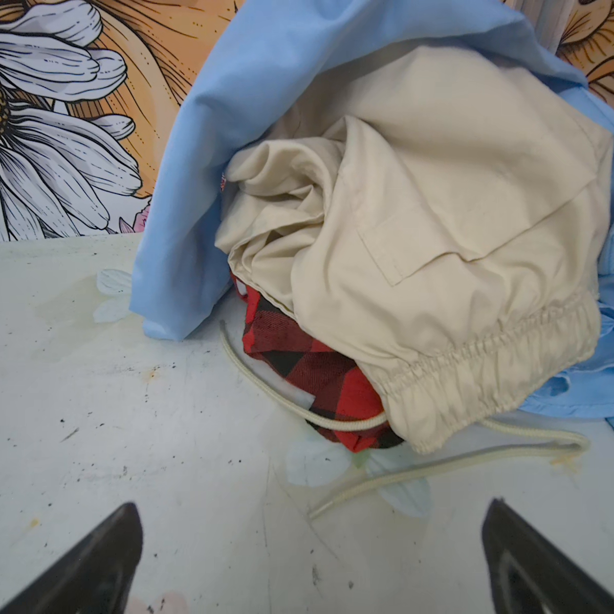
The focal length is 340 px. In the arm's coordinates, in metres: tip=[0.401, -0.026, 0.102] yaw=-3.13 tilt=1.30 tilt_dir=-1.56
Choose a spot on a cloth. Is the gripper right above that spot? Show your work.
Cloth: pixel (309, 364)
Where the gripper would land: (311, 604)
Offset right in the picture ≈ 0.000 m
Offset up in the picture ≈ 0.113 m
Picture right, in the arm's axes = (cos(yaw), sin(yaw)) = (cos(-3.13), sin(-3.13)) = (-1.000, -0.012)
Picture up, in the arm's axes = (-sin(yaw), cos(yaw)) = (0.012, -1.000)
Move = offset right * picture right + offset up * picture up = 0.000 * (-1.000, -0.012) + 0.113 * (0.012, -1.000) = (0.001, -0.113) m
Target = tip + move = (0.401, -0.026) + (0.001, -0.113) = (0.402, -0.139) m
Length of the move = sqrt(0.001^2 + (-0.113)^2) = 0.113 m
Lined up (within 0.02 m)? 0.113 >= 0.02, so no
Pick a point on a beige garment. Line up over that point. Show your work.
Beige garment: pixel (442, 239)
Where the gripper would land: (311, 604)
Offset right in the picture ≈ 0.067 m
Offset up in the picture ≈ 0.114 m
Picture right, in the arm's axes = (cos(yaw), sin(yaw)) = (cos(-3.13), sin(-3.13)) = (-1.000, -0.012)
Picture up, in the arm's axes = (-sin(yaw), cos(yaw)) = (0.012, -1.000)
Move = offset right * picture right + offset up * picture up = 0.067 * (-1.000, -0.012) + 0.114 * (0.012, -1.000) = (-0.066, -0.115) m
Target = tip + move = (0.401, -0.026) + (-0.066, -0.115) = (0.335, -0.141) m
Length of the move = sqrt((-0.066)^2 + (-0.115)^2) = 0.133 m
Lined up already (within 0.02 m)? 0.133 >= 0.02, so no
